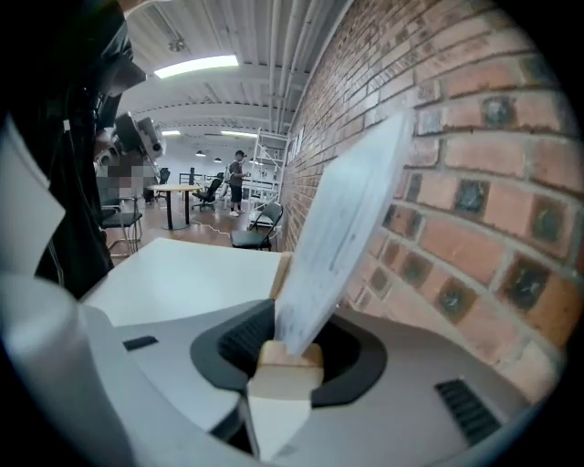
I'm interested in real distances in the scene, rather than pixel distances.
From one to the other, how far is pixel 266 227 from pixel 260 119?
293.3cm

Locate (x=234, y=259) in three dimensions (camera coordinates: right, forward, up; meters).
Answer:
(-0.177, 0.412, -0.087)

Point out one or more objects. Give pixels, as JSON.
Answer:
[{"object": "card", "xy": [342, 211]}]

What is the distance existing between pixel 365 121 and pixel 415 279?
0.393 m

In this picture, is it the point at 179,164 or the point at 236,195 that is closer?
the point at 236,195

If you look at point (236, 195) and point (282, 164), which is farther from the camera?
point (236, 195)

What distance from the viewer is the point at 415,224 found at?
0.545ft

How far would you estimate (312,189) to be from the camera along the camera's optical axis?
711 millimetres

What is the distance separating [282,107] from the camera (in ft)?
7.142

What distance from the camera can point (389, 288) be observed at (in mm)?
196

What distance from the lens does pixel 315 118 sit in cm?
79.9

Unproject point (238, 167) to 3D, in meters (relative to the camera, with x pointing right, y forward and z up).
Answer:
(-1.233, 3.001, 1.532)

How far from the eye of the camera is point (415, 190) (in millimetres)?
167

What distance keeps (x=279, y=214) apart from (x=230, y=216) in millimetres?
2533

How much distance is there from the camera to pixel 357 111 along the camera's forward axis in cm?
32.3

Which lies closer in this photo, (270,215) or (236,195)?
(270,215)

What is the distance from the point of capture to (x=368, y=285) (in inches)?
9.72

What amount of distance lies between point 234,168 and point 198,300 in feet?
11.047
